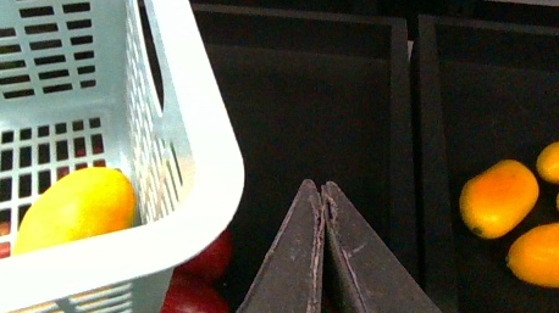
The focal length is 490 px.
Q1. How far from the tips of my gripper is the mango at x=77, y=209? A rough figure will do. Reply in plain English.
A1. The mango at x=77, y=209 lies roughly 0.24 m from the fingertips.

